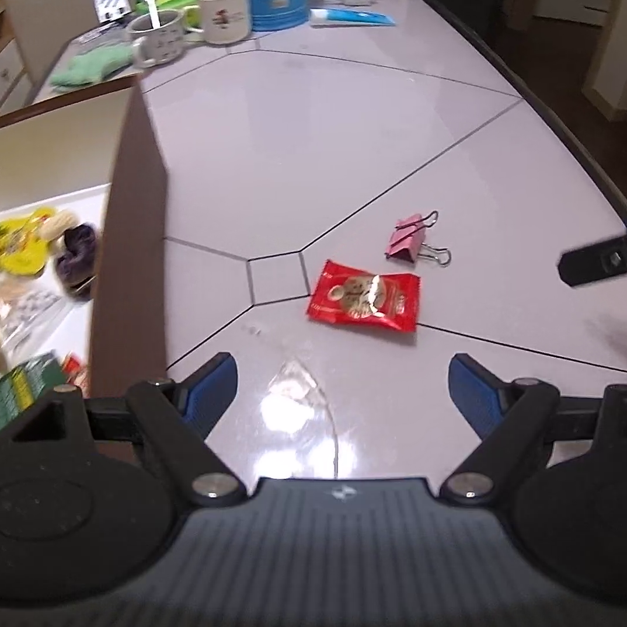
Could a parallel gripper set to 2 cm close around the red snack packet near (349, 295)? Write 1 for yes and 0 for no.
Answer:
0
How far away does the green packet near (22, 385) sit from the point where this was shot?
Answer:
Roughly 23.7 cm
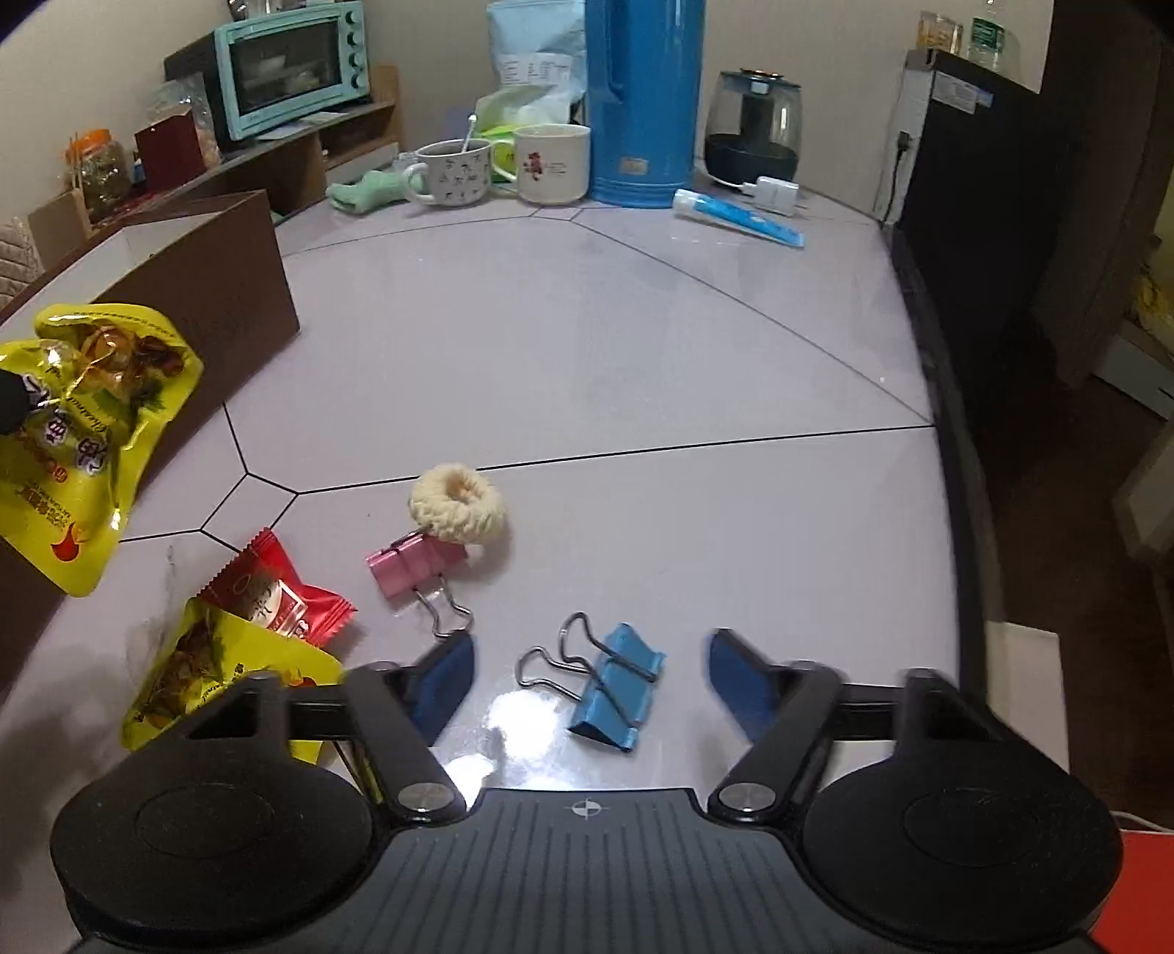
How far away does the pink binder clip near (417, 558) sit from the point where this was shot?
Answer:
Roughly 22.0 cm
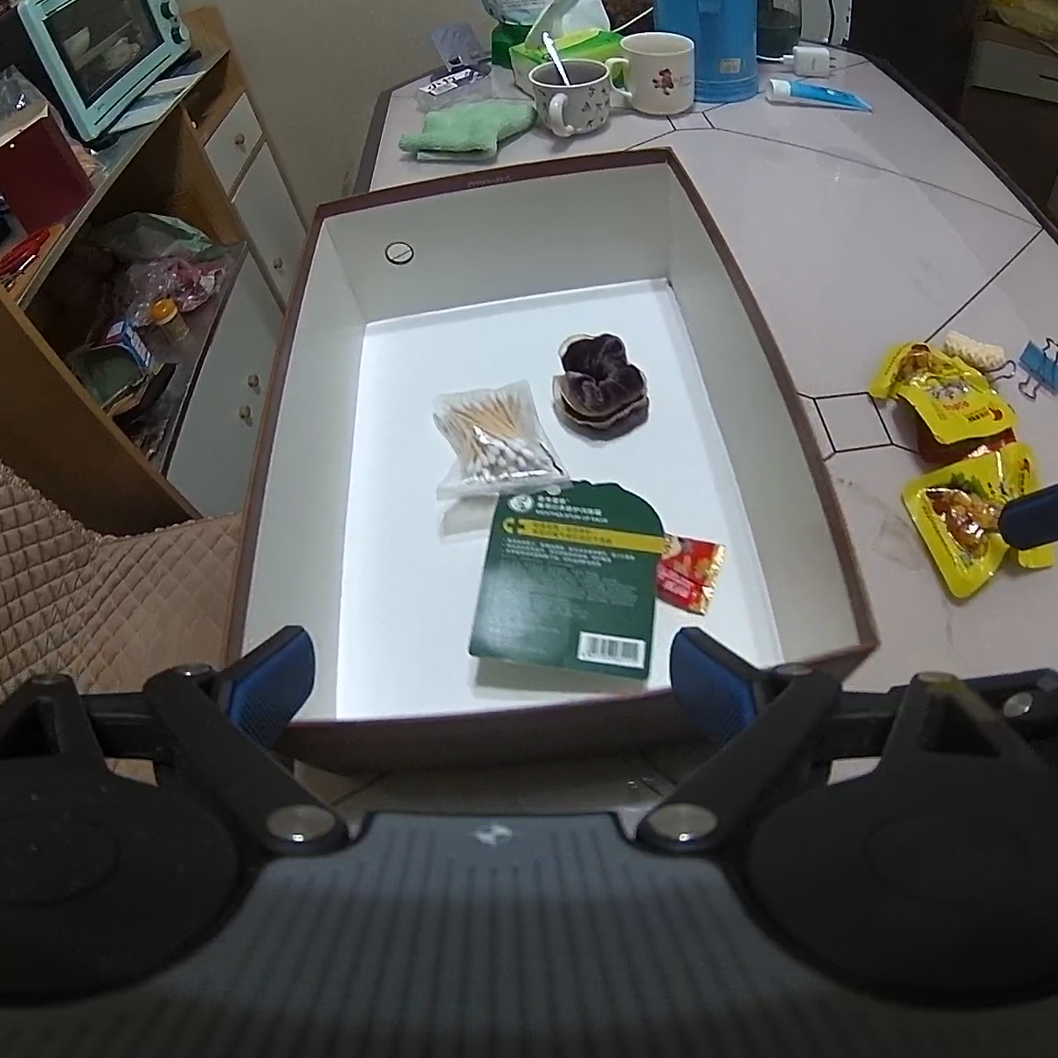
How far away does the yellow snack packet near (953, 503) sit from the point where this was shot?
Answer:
Roughly 32.0 cm
